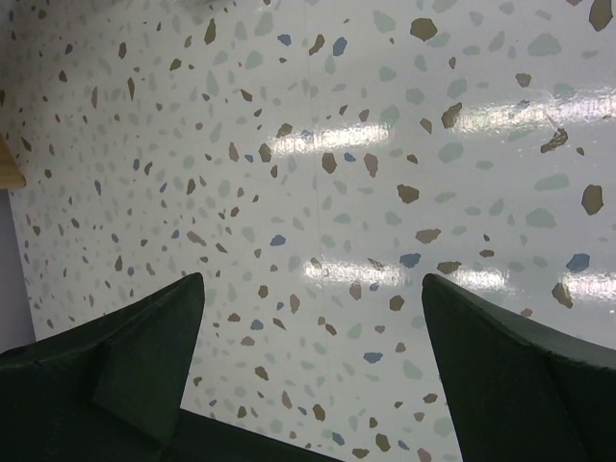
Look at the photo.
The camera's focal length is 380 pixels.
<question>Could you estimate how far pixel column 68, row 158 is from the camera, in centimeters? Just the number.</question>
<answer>53.4</answer>
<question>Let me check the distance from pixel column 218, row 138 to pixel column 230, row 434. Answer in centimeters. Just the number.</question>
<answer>35.5</answer>
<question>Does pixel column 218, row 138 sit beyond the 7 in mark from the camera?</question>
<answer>Yes</answer>
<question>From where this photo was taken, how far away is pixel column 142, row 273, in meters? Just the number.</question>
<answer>0.498</answer>
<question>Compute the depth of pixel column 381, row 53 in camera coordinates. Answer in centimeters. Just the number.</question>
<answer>30.7</answer>
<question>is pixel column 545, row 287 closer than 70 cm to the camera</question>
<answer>Yes</answer>
